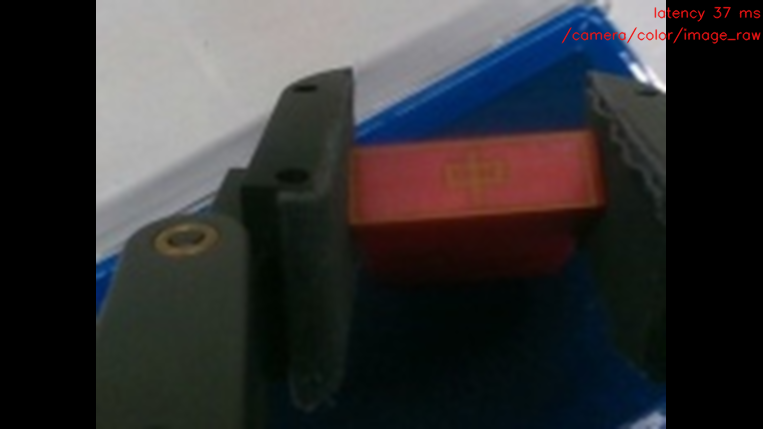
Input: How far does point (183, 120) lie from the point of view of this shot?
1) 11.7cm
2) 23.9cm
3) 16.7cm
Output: 3) 16.7cm
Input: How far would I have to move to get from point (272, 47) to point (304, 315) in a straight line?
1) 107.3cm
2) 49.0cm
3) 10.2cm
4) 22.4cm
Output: 3) 10.2cm
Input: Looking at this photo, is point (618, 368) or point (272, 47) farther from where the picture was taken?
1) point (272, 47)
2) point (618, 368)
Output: 1) point (272, 47)
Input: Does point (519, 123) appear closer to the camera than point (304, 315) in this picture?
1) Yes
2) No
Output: 2) No
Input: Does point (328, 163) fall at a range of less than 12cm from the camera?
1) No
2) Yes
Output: 2) Yes
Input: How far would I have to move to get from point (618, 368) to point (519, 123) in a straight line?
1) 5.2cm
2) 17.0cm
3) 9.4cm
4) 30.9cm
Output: 1) 5.2cm
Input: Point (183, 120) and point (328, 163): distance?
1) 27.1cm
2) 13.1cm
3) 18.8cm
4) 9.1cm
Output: 4) 9.1cm
